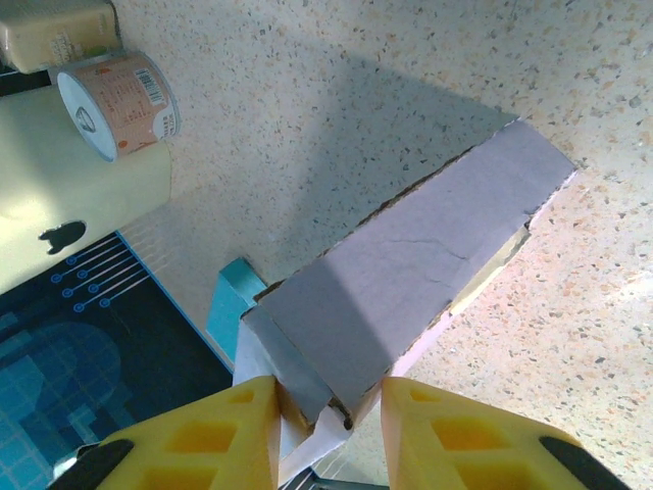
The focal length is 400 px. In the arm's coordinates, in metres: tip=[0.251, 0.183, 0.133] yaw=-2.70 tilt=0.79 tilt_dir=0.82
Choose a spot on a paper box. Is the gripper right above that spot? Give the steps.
Paper box: at (352, 321)
Going straight down, the gripper lands at: (333, 397)
Offset right in the image ≈ -0.004 m
Offset up in the image ≈ 0.014 m
Image right, in the arm's axes = (cos(yaw), sin(yaw)) = (cos(-2.70), sin(-2.70)) = (-0.904, -0.427)
Image up, in the arm's axes = (-sin(yaw), cos(yaw)) = (0.427, -0.904)
Move = offset right · image right + offset up · image up = -0.004 · (-0.904, -0.427) + 0.014 · (0.427, -0.904) = (0.010, -0.011) m
Goal = tip + move = (0.251, 0.183) + (0.010, -0.011) = (0.261, 0.172) m
Length of the move = √(0.010² + (-0.011)²) = 0.015 m
Lined up (within 0.02 m)? 0.015 < 0.02, so yes
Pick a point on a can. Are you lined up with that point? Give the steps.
Can: at (118, 101)
Going straight down, the gripper lands at: (333, 397)
Offset right in the image ≈ -0.296 m
Offset up in the image ≈ -0.026 m (measured in the arm's xy plane; from this camera angle, the point appears above the landing spot)
Image right, in the arm's axes = (cos(yaw), sin(yaw)) = (cos(-2.70), sin(-2.70)) = (-0.904, -0.427)
Image up, in the arm's axes = (-sin(yaw), cos(yaw)) = (0.427, -0.904)
Move = offset right · image right + offset up · image up = -0.296 · (-0.904, -0.427) + (-0.026) · (0.427, -0.904) = (0.256, 0.150) m
Goal = tip + move = (0.251, 0.183) + (0.256, 0.150) = (0.507, 0.333) m
Length of the move = √(0.256² + 0.150²) = 0.297 m
Lined up (within 0.02 m)? 0.297 ≥ 0.02, so no
